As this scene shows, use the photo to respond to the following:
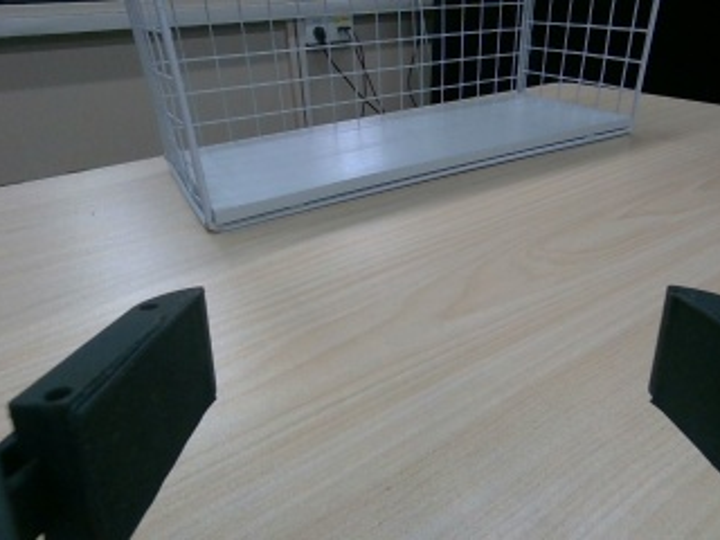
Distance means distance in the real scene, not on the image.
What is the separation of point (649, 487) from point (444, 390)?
7.2 cm

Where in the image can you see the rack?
(253, 68)

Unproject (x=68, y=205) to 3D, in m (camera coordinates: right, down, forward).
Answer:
(-0.211, -0.047, 0.367)

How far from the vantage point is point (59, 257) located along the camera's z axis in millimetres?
296

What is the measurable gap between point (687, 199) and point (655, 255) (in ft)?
0.319

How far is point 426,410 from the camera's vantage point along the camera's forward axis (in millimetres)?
175

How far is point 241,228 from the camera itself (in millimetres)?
317

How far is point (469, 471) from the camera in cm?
15.2

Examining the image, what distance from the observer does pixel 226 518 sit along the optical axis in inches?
5.71

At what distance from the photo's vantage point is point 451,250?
0.276 metres

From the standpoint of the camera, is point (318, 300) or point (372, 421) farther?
point (318, 300)

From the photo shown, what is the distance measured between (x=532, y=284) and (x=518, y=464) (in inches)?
4.32

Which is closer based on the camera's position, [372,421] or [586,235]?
[372,421]

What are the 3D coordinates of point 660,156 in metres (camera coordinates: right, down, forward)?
(0.255, -0.096, 0.396)

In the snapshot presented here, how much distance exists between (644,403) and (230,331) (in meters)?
0.171

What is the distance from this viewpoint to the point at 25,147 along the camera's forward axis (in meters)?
1.375

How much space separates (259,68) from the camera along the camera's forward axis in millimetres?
1587

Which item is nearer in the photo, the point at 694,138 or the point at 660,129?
the point at 694,138
